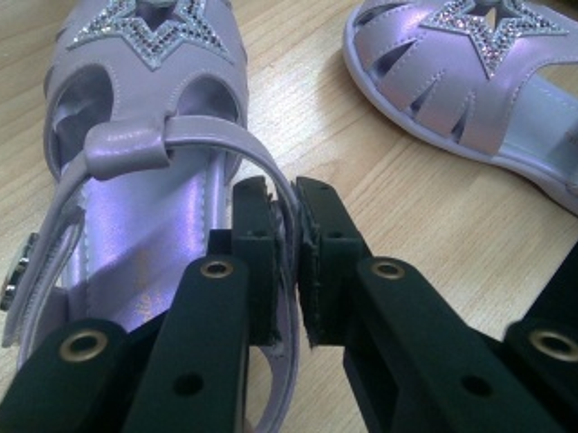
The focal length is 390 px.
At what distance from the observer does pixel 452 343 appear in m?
0.059

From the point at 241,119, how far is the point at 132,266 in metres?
0.056

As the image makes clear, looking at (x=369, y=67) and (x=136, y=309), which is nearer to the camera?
(x=136, y=309)

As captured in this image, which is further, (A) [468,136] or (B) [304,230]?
(A) [468,136]

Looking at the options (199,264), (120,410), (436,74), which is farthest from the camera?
(436,74)

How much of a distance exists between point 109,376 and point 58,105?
0.089 meters

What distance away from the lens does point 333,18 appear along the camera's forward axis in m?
0.198

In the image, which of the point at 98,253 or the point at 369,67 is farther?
the point at 369,67

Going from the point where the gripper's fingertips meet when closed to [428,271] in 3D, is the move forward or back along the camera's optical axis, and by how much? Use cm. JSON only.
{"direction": "forward", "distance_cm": 5.3}

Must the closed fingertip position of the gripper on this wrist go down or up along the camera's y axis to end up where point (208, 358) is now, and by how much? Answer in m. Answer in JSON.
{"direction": "down", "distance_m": 0.018}

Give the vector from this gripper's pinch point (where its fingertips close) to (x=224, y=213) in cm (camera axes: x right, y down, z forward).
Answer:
(-2.1, -0.3, 1.7)

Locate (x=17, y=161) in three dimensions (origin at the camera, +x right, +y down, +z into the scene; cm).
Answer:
(-9.9, -2.0, 13.4)

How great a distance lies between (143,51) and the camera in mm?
103

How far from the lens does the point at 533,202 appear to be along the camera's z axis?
0.192 m

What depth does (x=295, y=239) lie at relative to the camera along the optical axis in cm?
9.5

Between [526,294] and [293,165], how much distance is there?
0.113 meters

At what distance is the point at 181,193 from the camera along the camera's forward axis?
12.1cm

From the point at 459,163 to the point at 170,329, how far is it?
167 mm

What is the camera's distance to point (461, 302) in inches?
6.48

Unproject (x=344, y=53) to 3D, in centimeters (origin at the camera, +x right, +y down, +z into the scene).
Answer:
(2.4, -7.1, 17.3)

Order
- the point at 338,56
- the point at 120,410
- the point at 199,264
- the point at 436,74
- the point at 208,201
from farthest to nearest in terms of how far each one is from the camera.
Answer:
1. the point at 338,56
2. the point at 436,74
3. the point at 208,201
4. the point at 199,264
5. the point at 120,410

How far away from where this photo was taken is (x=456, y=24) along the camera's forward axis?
0.498 feet

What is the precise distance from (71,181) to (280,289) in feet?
0.171

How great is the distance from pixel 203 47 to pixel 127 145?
0.058 metres

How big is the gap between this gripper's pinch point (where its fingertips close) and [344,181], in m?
0.063

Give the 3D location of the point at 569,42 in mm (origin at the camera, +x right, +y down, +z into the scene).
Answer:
(102, -64, 152)

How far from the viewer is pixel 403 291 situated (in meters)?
0.072
